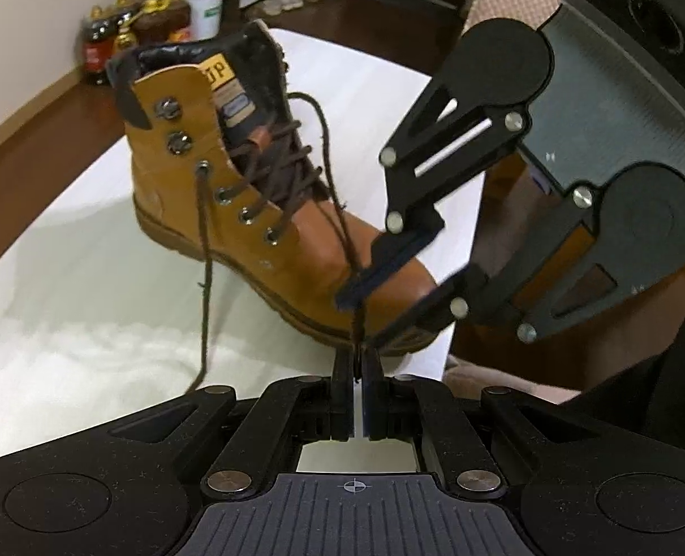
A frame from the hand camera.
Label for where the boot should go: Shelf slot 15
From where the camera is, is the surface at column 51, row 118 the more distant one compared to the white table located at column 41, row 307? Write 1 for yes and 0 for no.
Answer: 1
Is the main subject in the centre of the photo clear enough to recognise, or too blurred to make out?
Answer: Clear enough to recognise
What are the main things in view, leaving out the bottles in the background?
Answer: A tan boot with dark laces, a white table, and two black grippers
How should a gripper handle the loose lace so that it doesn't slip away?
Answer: Pinch it firmly near its end and pull gently, keeping the boot steady.
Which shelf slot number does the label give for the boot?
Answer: The label gives shelf slot 15.
